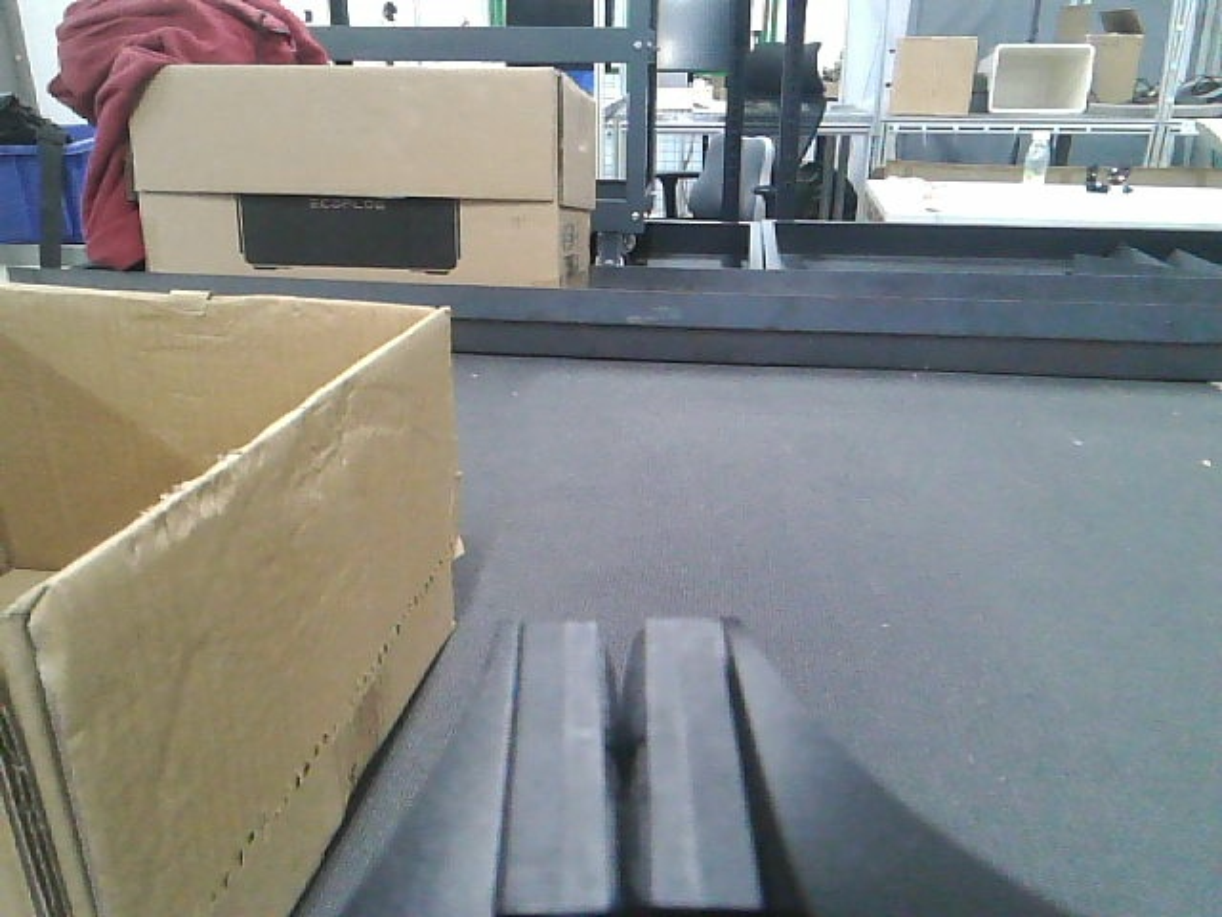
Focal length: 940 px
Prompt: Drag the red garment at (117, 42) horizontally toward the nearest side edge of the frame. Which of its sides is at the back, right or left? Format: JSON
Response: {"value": "right"}

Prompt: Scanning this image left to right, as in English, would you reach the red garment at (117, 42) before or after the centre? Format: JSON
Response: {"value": "before"}

